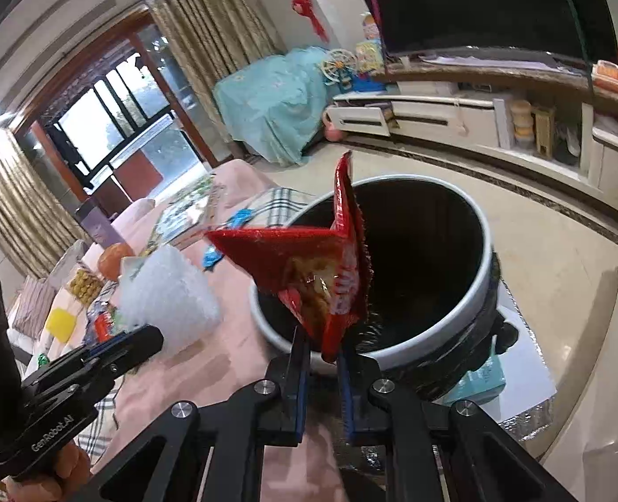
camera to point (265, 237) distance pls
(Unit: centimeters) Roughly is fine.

9 cm.

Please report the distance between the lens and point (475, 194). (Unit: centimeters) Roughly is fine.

90 cm.

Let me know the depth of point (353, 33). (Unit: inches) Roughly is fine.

55 in.

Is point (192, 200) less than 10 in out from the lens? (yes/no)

No.

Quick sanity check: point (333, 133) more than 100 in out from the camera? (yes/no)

No.

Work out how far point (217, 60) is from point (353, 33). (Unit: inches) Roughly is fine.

53 in.

